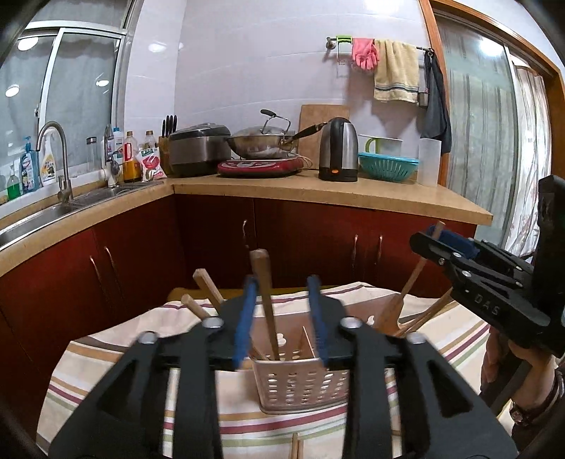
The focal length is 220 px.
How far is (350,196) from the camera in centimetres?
57.1

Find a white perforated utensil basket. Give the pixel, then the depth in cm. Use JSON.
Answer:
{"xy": [303, 383], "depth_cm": 18.0}

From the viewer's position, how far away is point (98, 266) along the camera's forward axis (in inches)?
18.33

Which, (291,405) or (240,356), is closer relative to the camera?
(240,356)

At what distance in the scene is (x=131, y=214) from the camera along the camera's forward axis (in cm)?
59.3

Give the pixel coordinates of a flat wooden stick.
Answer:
(264, 300)

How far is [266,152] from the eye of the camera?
834mm

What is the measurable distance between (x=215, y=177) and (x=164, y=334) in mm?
647

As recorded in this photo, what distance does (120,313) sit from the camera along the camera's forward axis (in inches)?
20.93

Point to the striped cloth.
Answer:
[106,360]

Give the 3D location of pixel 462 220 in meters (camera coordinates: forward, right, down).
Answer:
(0.474, 0.520, -0.021)

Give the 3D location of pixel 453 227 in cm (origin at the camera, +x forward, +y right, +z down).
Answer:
(49.9, 50.4, -0.3)

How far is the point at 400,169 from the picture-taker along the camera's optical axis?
0.756m

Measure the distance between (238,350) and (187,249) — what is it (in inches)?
35.13

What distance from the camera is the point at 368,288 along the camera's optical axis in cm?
49.5

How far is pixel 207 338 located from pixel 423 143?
1.027m

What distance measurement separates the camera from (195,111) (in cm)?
124.2

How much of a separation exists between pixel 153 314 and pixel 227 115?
3.918 ft

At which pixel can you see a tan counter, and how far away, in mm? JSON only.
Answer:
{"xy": [335, 192], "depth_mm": 582}

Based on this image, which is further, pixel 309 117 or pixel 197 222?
pixel 309 117

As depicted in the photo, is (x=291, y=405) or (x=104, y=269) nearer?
(x=291, y=405)
